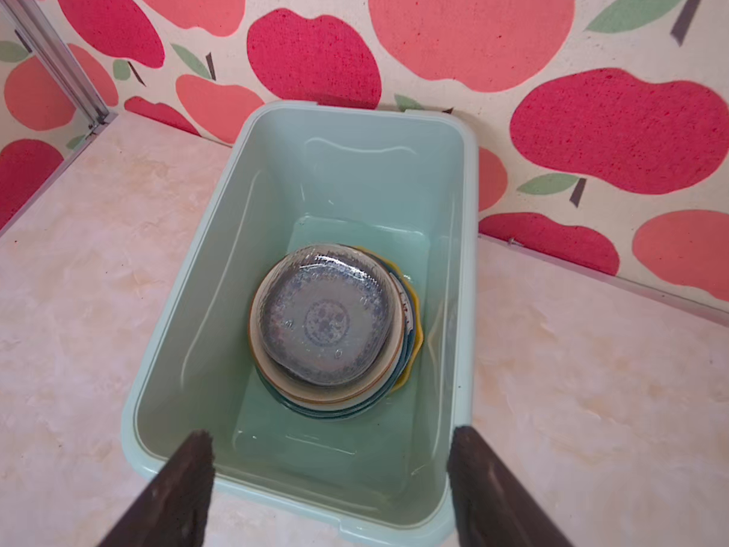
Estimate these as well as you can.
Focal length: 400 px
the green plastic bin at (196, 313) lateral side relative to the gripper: Left.
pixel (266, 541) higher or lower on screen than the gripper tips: Lower.
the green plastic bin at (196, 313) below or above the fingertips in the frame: Above.
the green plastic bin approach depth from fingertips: 9.4 inches.
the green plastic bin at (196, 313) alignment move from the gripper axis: 4.8 inches to the left and 6.1 inches down.
